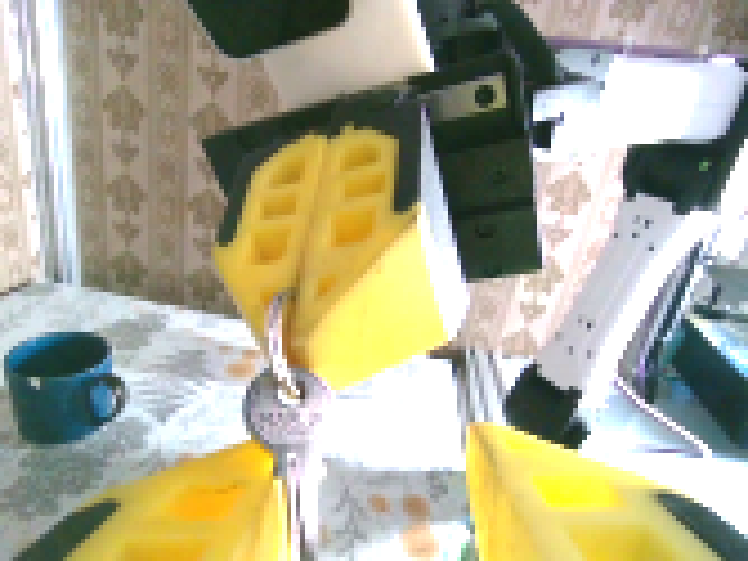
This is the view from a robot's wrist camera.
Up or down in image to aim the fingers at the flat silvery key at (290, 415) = up
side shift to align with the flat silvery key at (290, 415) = left 17 millimetres
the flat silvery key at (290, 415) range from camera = 81 millimetres
